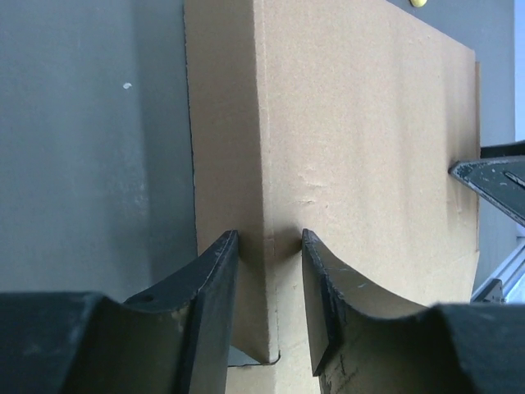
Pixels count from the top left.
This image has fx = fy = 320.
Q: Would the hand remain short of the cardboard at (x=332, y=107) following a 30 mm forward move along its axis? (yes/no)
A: Yes
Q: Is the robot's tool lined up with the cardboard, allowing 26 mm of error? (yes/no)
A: No
